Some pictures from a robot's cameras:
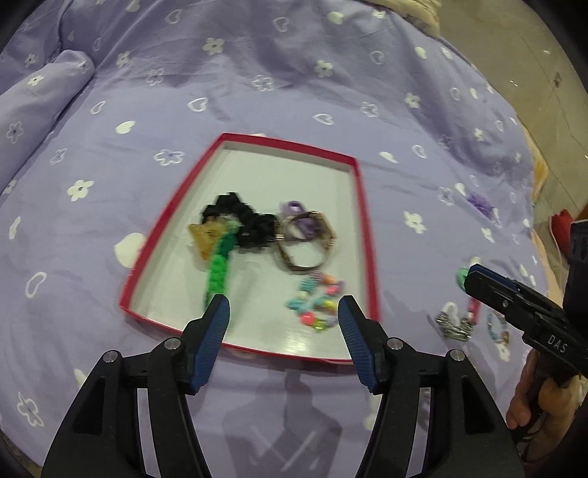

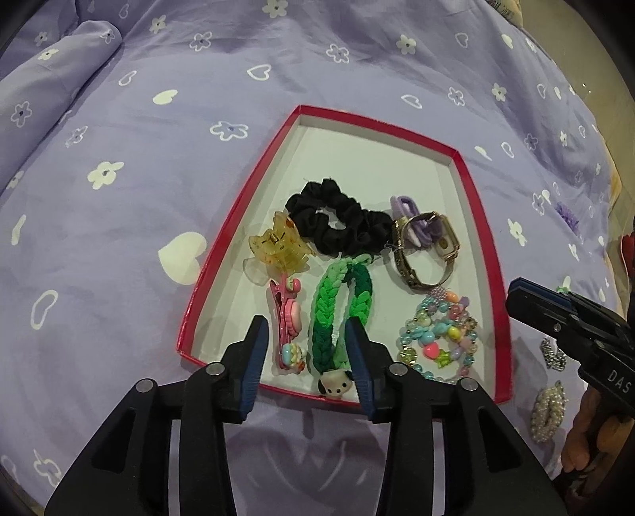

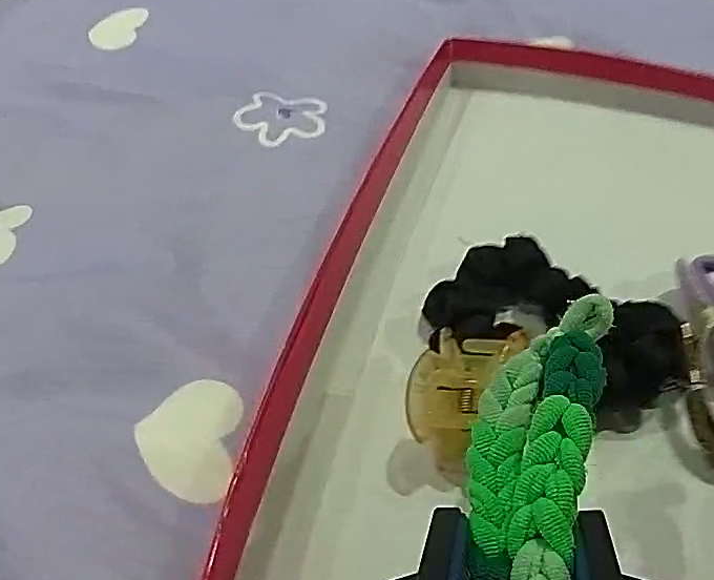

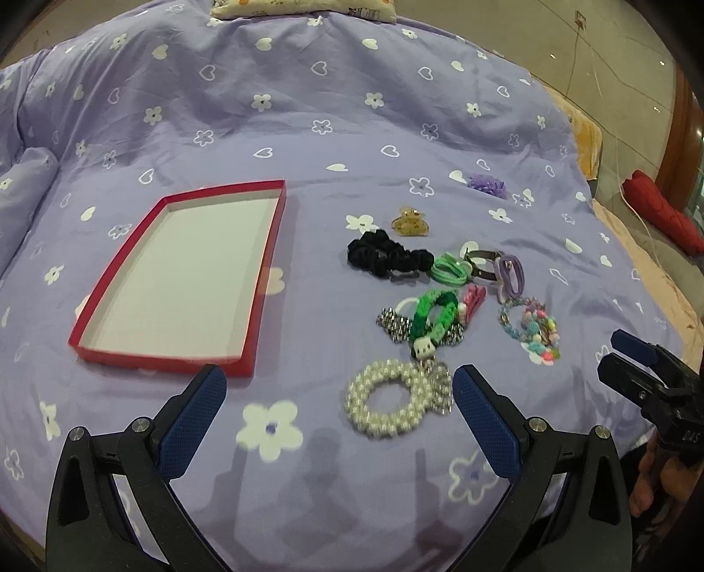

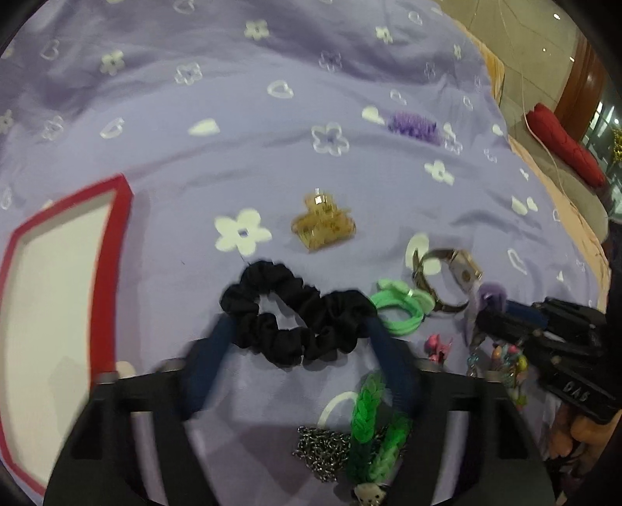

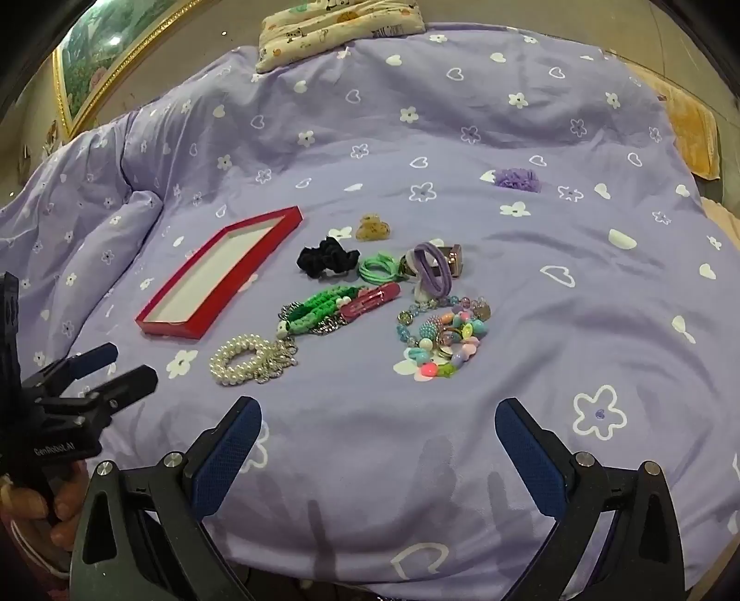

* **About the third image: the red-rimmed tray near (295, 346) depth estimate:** 0.191m
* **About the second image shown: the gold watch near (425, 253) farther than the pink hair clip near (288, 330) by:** 0.053m
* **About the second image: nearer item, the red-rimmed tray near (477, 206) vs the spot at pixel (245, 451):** the spot at pixel (245, 451)
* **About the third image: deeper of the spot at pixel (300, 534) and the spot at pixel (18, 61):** the spot at pixel (18, 61)
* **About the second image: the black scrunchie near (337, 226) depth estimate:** 0.190m
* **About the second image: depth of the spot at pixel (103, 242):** 0.146m
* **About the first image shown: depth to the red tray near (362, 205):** 0.262m
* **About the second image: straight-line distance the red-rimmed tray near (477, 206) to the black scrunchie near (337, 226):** 0.152m
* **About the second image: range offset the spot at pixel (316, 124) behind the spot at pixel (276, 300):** 0.120m
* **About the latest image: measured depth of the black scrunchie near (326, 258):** 0.314m
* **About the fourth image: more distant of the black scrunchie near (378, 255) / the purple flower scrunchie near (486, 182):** the purple flower scrunchie
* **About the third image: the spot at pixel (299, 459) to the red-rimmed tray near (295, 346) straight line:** 0.033m
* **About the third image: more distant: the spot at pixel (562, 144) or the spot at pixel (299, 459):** the spot at pixel (562, 144)
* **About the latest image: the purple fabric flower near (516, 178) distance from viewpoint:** 0.348m
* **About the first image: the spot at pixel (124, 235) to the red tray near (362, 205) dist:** 0.275m
